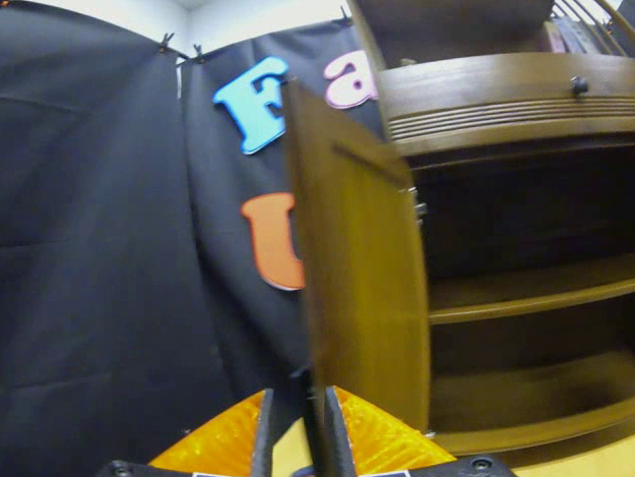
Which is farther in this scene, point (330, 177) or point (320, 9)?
point (320, 9)

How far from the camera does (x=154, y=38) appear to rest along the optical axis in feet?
2.502

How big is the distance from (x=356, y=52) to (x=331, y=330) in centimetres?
99.0

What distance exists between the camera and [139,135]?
0.706 metres

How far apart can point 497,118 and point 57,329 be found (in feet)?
2.705

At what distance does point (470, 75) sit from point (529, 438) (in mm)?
602

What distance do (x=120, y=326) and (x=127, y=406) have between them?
0.209m

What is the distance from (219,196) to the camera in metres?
0.833

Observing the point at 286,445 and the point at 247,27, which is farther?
the point at 247,27

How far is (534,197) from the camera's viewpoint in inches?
22.77

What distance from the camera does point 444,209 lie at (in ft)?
2.119

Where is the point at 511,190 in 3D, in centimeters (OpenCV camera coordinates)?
(41.1, -11.6, 59.3)

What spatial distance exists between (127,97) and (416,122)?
750 millimetres

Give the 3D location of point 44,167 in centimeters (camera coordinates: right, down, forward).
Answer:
(-57.6, -17.7, 49.1)

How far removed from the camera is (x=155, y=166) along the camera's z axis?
29.01 inches

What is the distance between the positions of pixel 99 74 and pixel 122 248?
532 mm

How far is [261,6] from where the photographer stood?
1.211 m

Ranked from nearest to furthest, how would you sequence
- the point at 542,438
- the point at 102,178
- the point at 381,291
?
the point at 381,291, the point at 542,438, the point at 102,178

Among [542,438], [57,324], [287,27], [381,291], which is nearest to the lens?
[381,291]

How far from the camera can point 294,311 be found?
82.3 centimetres

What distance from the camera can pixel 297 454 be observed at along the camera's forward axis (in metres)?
0.543

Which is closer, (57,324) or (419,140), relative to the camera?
(419,140)

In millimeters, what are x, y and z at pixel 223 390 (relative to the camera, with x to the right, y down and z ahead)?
(-249, 458, 753)
